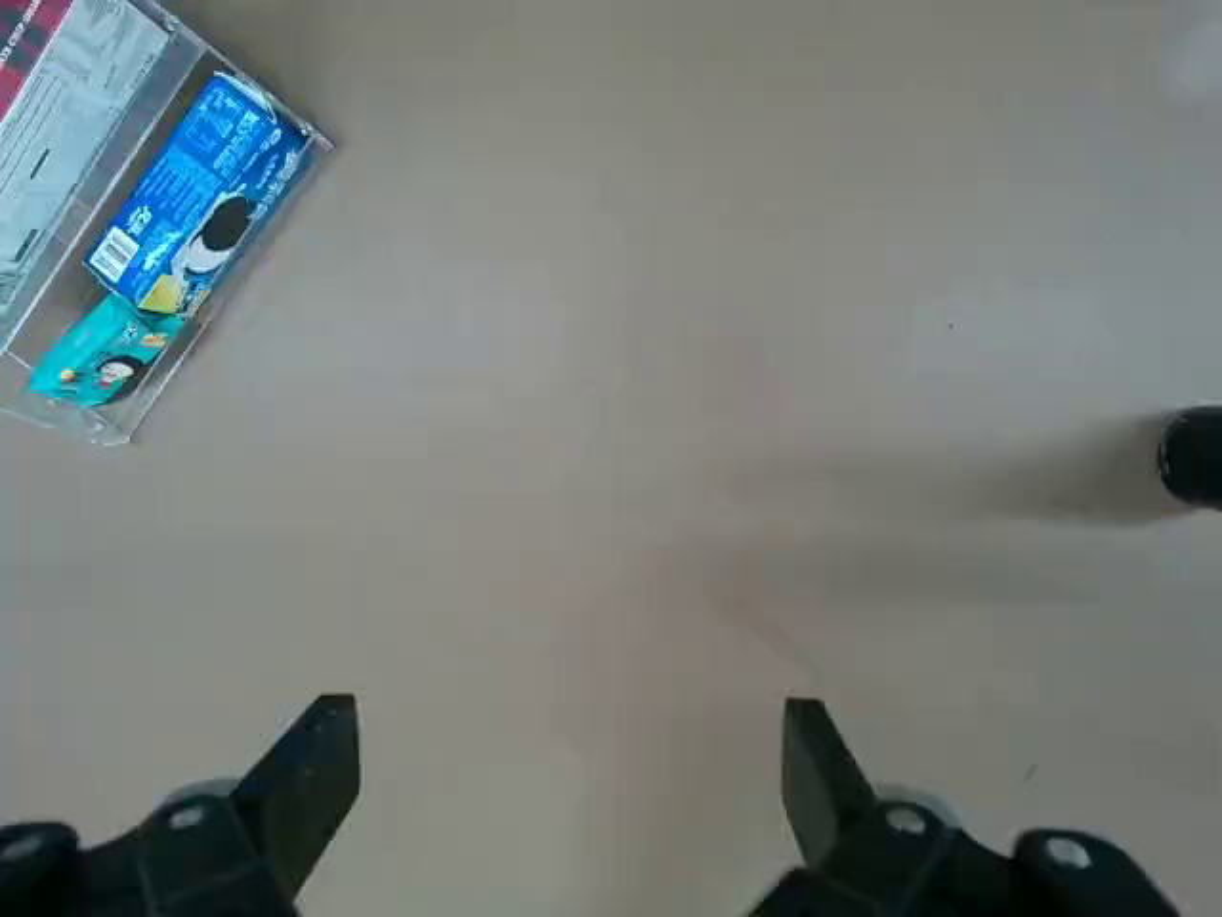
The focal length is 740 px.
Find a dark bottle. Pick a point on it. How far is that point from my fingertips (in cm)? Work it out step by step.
Where the fingertips would meet: pixel (575, 709), depth ≈ 15.6 cm
Dark bottle: pixel (1192, 461), depth ≈ 58.3 cm
Ahead = object depth - fingertip depth = 58.3 - 15.6 = 42.7 cm
Right of the fingertips ≈ 46.7 cm
Down from the fingertips ≈ -5.7 cm
Total distance = sqrt(ahead^2 + right^2 + down^2) = sqrt(42.7^2 + 46.7^2 + (-5.7)^2) = 63.5 cm
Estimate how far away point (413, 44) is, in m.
0.592
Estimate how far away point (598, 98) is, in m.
0.594
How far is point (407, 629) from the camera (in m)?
0.646
